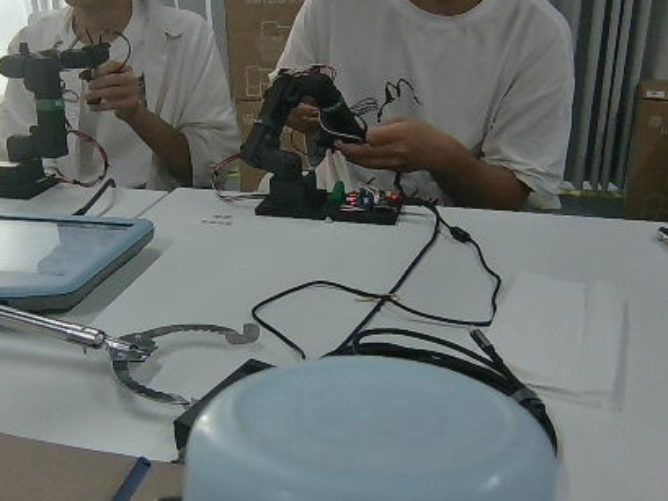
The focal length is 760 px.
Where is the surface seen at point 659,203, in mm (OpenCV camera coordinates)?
(1210, -176, 2902)

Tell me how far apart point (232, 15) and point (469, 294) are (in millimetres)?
2236

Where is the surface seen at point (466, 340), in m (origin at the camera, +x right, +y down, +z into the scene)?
(0.130, 0.088, 0.755)

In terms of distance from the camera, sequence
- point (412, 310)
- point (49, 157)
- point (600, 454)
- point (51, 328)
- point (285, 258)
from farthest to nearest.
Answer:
point (49, 157) > point (285, 258) > point (412, 310) > point (51, 328) > point (600, 454)

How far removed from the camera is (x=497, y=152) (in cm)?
137.5

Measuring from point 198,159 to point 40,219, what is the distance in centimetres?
53.3

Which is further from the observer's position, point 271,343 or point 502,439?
point 271,343

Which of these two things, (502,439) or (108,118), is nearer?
(502,439)

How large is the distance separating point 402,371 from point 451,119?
125.9 centimetres

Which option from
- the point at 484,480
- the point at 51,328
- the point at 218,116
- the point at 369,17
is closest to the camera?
the point at 484,480

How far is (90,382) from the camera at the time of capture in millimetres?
685

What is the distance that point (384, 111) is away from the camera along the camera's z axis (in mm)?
1377

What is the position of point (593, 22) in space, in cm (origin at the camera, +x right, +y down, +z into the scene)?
(101.1, -89.3, 303.0)

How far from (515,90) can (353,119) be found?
29.2 cm

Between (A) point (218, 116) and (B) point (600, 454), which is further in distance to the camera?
(A) point (218, 116)

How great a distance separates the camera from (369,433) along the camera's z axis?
0.11 meters

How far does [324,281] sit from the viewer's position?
0.87 metres

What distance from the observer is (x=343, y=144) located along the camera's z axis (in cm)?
128.3

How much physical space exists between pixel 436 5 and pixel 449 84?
5.23 inches

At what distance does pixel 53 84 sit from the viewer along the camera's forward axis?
3.692ft

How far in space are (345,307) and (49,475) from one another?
1.353 ft

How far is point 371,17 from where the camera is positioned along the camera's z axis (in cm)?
132.9

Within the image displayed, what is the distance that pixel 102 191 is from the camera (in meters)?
1.12
